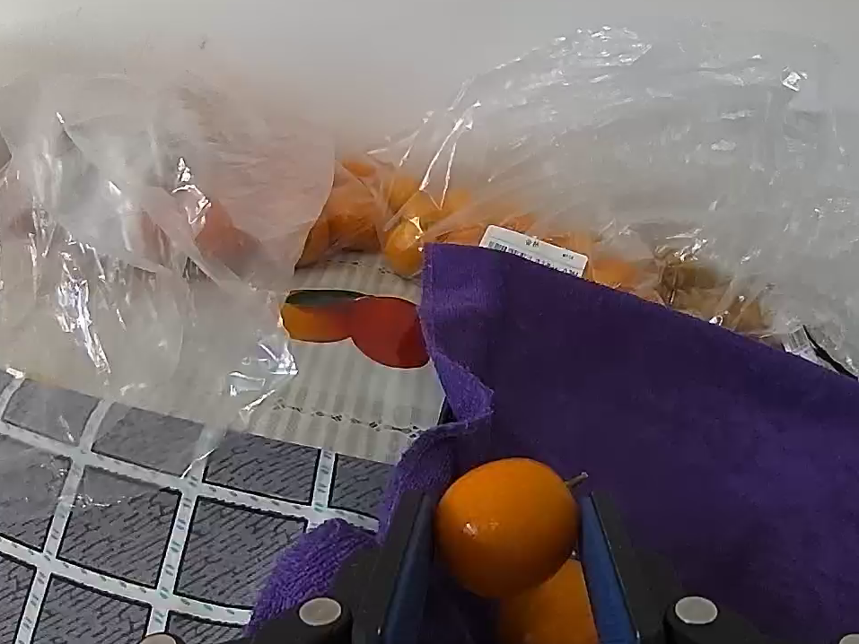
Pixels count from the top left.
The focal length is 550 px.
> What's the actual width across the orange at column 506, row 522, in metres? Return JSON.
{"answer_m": 0.029}
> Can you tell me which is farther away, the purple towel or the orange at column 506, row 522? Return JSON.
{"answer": "purple towel"}
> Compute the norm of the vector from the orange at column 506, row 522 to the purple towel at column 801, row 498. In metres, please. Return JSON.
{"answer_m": 0.198}
